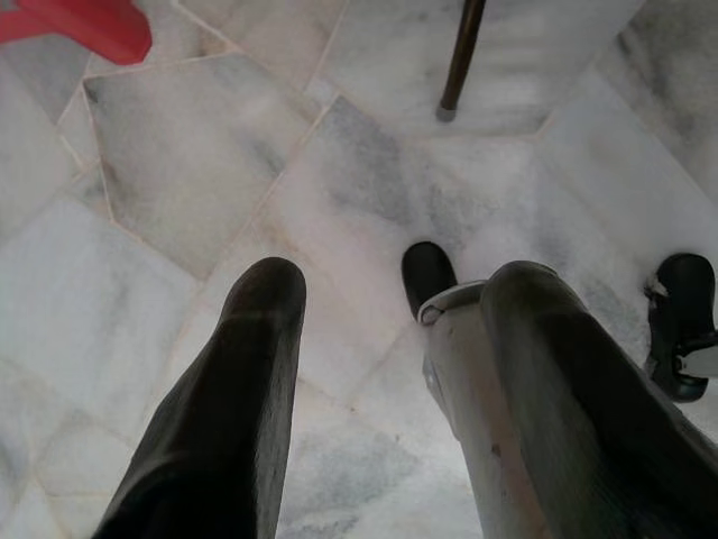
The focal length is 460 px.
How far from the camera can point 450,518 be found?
660 mm

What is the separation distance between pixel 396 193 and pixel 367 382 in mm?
271

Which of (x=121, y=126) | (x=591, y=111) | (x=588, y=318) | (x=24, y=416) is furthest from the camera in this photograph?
(x=24, y=416)

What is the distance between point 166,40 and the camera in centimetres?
63.7

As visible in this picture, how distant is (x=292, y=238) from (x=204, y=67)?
0.269 m

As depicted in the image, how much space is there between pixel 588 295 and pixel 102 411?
745mm

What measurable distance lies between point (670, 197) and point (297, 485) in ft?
2.186

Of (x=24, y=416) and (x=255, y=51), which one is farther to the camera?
(x=24, y=416)

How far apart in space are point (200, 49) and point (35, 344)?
51.7 centimetres

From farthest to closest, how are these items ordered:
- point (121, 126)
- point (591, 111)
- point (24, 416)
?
point (24, 416), point (121, 126), point (591, 111)

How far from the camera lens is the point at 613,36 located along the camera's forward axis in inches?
23.20

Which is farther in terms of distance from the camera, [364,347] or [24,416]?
[24,416]

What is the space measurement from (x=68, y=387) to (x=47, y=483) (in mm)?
170

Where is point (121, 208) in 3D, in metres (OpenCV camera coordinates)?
(-0.350, -0.090, 0.669)

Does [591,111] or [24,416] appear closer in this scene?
[591,111]

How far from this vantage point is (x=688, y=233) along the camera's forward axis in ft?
1.970

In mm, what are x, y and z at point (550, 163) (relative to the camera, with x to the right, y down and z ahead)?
(258, -142, 608)

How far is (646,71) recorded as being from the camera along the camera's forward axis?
59.0 centimetres

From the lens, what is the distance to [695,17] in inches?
22.80

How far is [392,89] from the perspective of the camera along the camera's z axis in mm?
613

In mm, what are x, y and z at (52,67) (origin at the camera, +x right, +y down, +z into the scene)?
(-446, -293, 658)

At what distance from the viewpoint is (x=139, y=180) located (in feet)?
2.169

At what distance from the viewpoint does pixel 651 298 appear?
0.611 m
